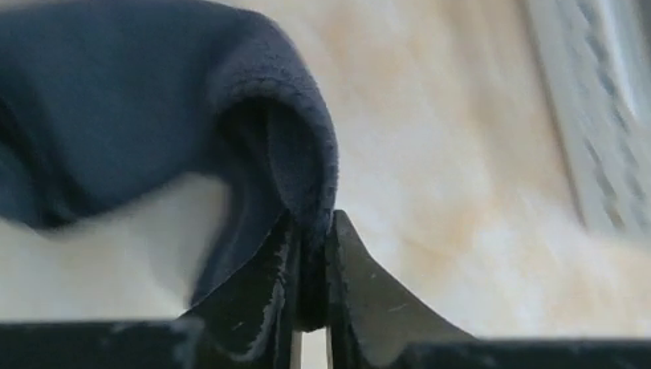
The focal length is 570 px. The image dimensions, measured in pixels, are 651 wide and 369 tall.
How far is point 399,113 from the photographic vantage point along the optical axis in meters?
0.233

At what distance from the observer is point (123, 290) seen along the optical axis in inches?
7.87

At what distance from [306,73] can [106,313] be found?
110mm

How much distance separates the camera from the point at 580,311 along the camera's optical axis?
0.276 metres

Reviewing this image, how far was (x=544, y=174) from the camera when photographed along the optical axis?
26.2 centimetres

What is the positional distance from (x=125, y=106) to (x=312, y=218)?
8.8cm

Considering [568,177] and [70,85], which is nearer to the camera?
[70,85]

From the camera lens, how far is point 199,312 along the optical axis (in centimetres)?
8.5

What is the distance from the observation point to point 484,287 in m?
0.255

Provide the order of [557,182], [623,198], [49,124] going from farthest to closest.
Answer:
[557,182]
[623,198]
[49,124]

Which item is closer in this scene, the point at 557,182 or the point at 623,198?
the point at 623,198

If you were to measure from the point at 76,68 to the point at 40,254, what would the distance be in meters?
0.063

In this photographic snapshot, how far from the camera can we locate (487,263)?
0.834ft

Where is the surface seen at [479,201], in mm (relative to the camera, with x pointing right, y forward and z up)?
(66, 250, -7)

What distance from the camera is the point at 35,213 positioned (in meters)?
0.181

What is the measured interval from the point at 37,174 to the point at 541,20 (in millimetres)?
206

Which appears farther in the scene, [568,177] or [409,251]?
[568,177]

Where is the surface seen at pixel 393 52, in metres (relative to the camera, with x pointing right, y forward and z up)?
(0.027, 0.230, 0.053)

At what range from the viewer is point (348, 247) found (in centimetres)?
11.5

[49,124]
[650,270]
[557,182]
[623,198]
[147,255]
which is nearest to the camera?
[49,124]

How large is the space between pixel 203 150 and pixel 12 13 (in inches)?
2.93

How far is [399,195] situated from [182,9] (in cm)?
11.1

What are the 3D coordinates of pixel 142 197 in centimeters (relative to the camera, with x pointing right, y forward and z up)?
(-6.2, 19.4, -0.4)
